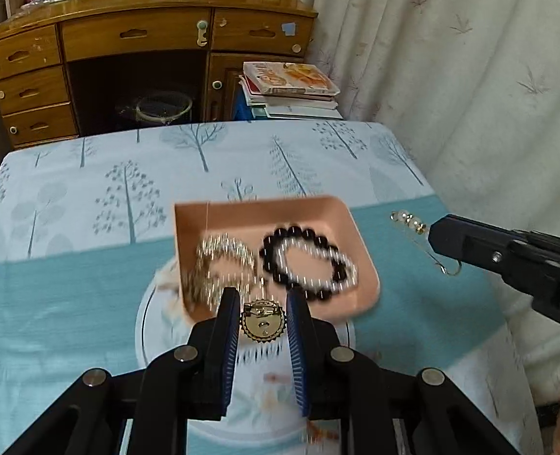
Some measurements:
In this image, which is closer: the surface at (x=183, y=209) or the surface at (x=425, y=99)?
The surface at (x=183, y=209) is closest.
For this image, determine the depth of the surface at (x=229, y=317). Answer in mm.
Its depth is about 100 mm.
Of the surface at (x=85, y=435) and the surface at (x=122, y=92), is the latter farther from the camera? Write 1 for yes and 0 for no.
1
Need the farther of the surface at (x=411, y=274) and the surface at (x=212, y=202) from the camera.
Farther: the surface at (x=411, y=274)
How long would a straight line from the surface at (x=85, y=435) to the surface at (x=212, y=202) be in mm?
Straight line: 245 mm.
